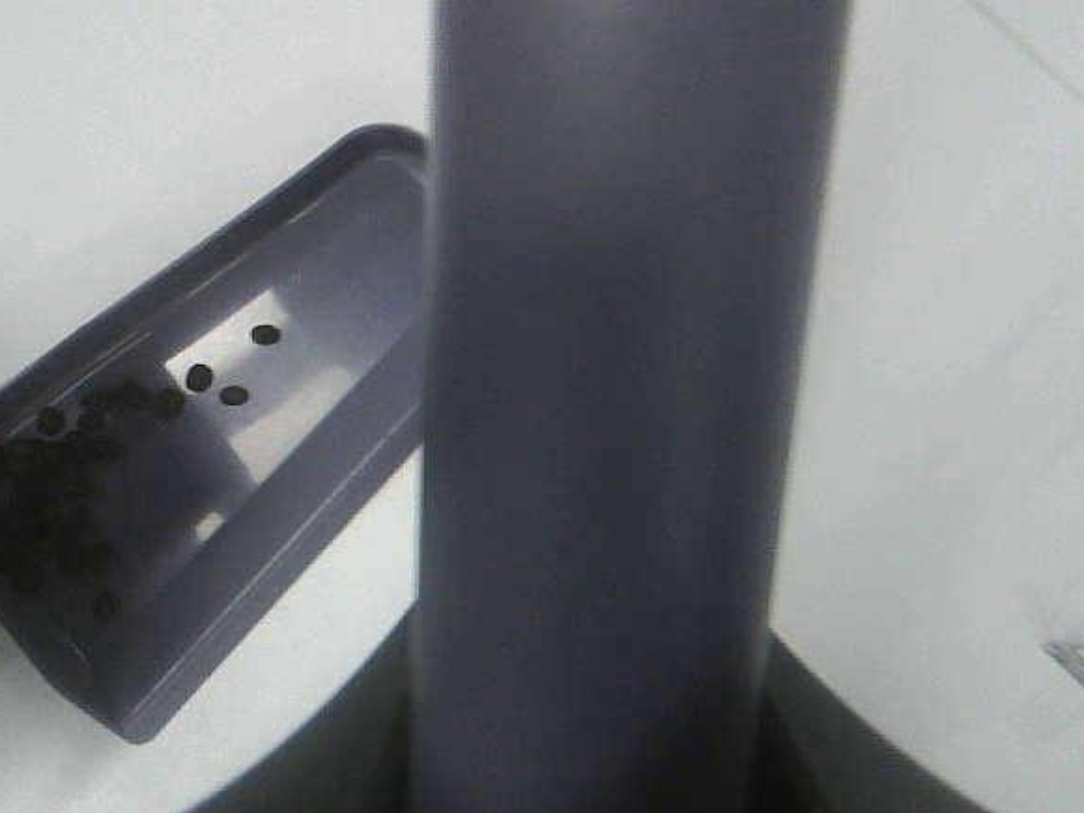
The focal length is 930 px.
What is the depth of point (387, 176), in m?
0.351
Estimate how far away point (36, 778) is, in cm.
30.7
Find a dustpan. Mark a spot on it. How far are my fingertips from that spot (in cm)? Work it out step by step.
Where the fingertips would meet: at (573, 659), depth ≈ 12.0 cm
Dustpan: at (219, 486), depth ≈ 32.5 cm
Ahead = object depth - fingertip depth = 32.5 - 12.0 = 20.5 cm
Right of the fingertips ≈ -12.2 cm
Down from the fingertips ≈ -0.7 cm
Straight-line distance = √(ahead² + right² + down²) = √(20.5² + (-12.2)² + (-0.7)²) = 23.9 cm
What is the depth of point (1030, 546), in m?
0.343
